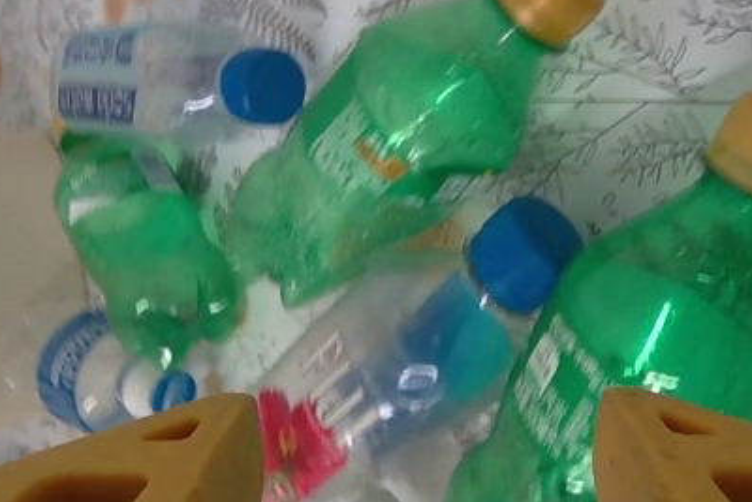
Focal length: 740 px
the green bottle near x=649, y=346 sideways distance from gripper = right by 5 cm
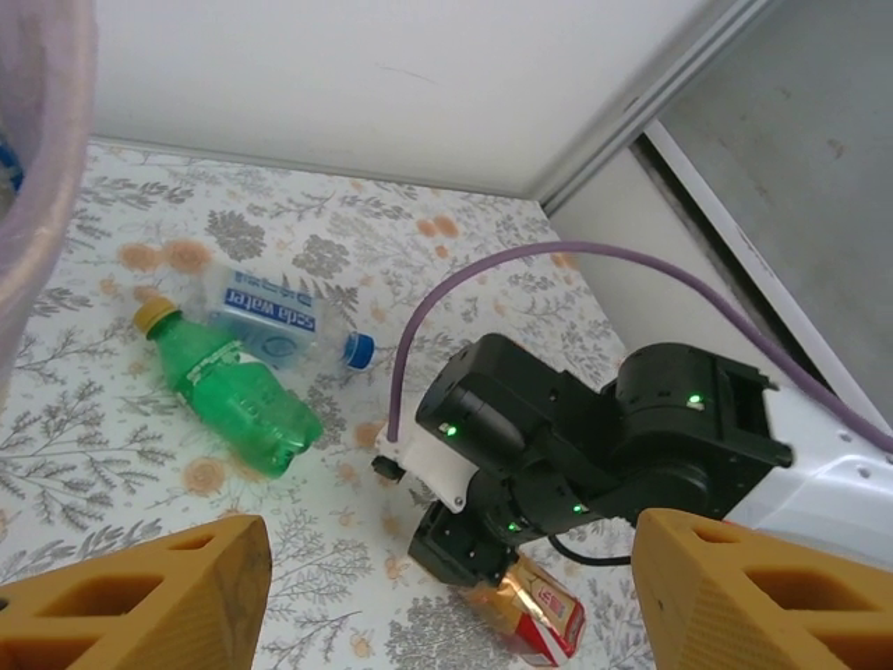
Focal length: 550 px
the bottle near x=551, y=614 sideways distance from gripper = right by 8 cm
